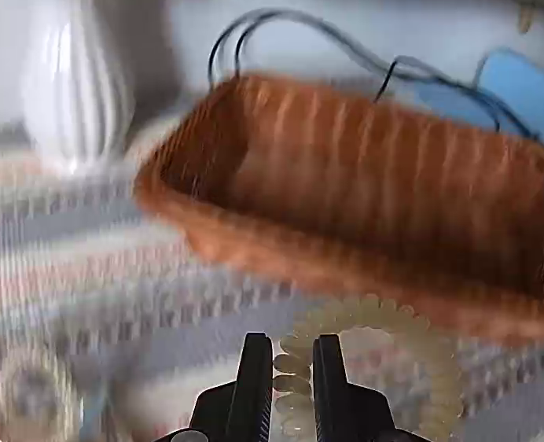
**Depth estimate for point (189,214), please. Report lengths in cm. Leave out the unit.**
25.6

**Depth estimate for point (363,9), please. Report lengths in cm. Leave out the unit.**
50.9

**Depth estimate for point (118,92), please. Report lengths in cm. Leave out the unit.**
34.1

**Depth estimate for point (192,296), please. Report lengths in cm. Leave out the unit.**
29.7

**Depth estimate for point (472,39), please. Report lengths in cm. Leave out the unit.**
60.2

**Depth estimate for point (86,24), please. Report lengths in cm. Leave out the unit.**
30.0

